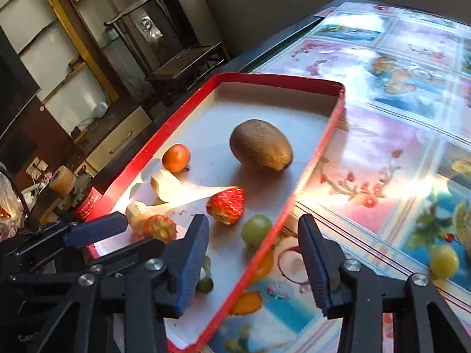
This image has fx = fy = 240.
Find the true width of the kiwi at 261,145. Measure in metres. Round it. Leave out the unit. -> 0.06
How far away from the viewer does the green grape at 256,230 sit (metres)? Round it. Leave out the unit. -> 0.17
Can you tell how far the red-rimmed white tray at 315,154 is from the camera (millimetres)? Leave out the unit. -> 181
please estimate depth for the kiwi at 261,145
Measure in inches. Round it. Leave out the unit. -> 8
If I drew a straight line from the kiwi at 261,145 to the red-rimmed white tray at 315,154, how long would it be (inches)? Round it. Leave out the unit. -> 2
